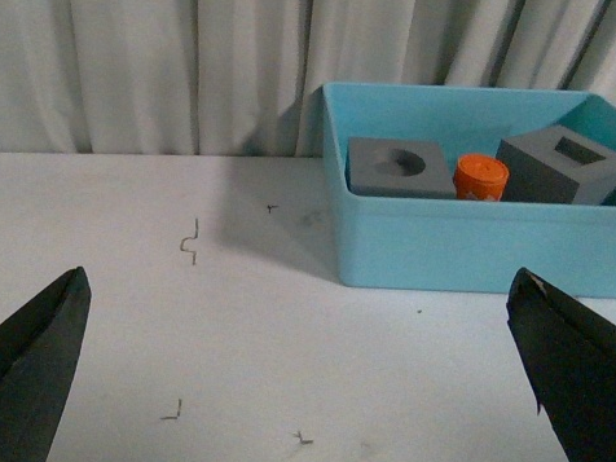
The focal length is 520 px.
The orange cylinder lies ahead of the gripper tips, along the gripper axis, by 12.9 inches.
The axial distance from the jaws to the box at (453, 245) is 10.2 inches.
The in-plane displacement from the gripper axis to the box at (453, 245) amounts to 6.6 inches right and 7.9 inches down.
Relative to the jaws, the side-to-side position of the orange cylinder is 8.4 inches right.
